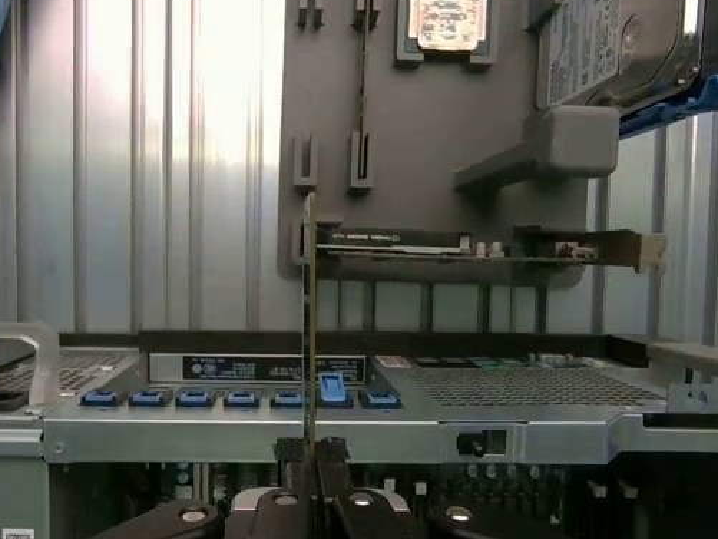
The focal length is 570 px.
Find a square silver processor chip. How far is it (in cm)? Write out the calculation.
Position in the image: (450, 12)
Endpoints: (417, 16), (482, 16)
Size in the image = 482 − 417 = 65 px
Actual size ≈ 4.2 cm
Distance from the camera = focal length × actual size ÷ size in the image = 570 × 4.2 ÷ 65 = 36.8 cm
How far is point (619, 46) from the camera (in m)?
0.276
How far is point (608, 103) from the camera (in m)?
0.286
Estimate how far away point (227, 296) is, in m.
0.386
